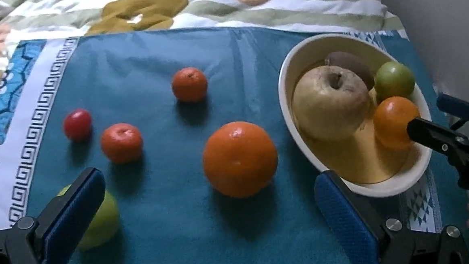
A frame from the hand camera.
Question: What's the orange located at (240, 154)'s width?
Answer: Just about 2.3 inches.

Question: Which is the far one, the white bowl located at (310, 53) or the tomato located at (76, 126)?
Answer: Probably the white bowl.

